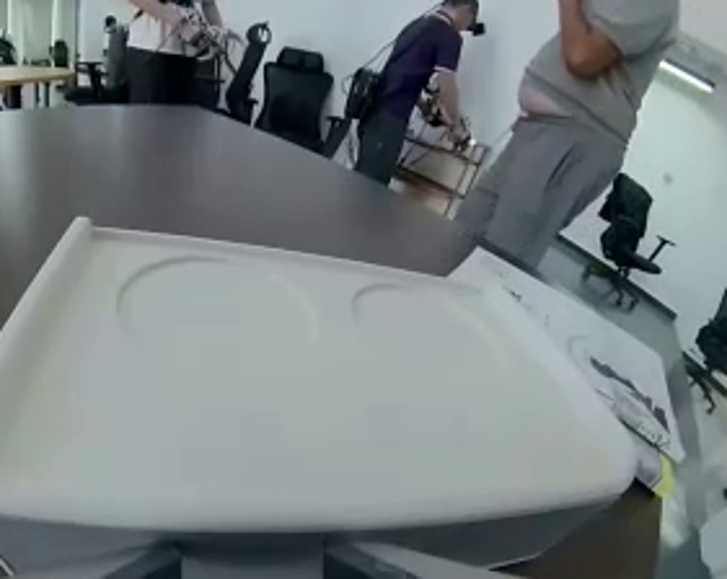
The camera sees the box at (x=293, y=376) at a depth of 5.2 inches.
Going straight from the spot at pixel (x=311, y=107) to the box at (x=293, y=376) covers 120.7 inches.
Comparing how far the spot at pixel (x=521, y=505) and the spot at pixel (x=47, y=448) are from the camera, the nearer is the spot at pixel (x=47, y=448).
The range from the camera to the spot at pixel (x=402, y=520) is 4.1 inches.
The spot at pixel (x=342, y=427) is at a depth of 4.8 inches.
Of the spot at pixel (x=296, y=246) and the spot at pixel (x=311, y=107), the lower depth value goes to the spot at pixel (x=296, y=246).
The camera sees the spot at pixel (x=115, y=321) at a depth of 4.6 inches.
